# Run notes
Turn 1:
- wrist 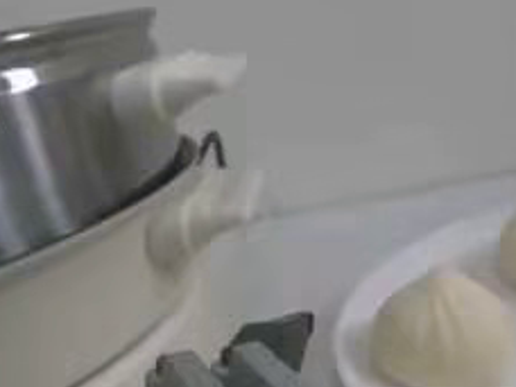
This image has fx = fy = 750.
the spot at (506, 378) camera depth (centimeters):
39.0
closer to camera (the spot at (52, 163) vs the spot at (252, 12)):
spot at (52, 163)
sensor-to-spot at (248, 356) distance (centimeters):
18.4
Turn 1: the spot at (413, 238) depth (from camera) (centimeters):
61.0
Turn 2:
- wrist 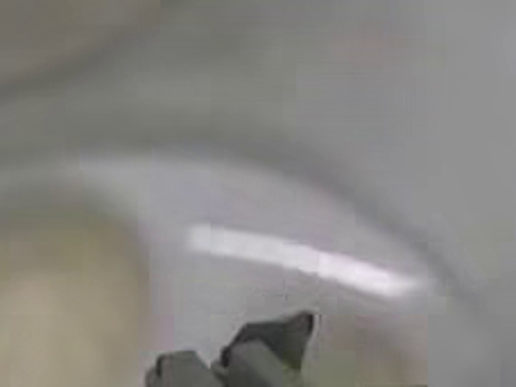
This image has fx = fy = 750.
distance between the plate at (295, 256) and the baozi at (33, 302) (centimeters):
10.9
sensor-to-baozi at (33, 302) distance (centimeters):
33.6
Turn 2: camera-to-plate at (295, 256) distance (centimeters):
34.9
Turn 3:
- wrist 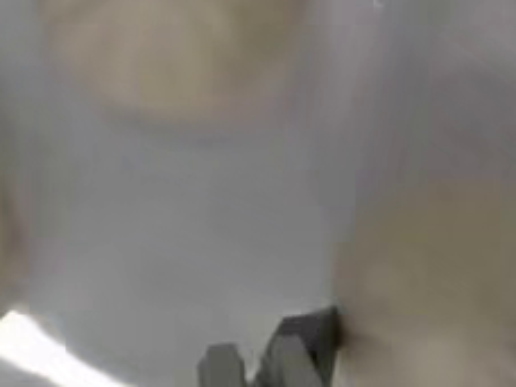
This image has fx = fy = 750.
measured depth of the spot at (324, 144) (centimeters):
25.9
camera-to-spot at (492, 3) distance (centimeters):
24.0
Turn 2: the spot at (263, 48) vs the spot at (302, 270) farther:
spot at (263, 48)
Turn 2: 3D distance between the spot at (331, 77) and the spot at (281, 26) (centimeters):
4.5
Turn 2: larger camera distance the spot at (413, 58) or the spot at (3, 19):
spot at (413, 58)
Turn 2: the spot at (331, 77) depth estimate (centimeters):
41.9
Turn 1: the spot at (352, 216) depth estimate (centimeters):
68.9
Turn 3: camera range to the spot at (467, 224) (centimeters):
22.7
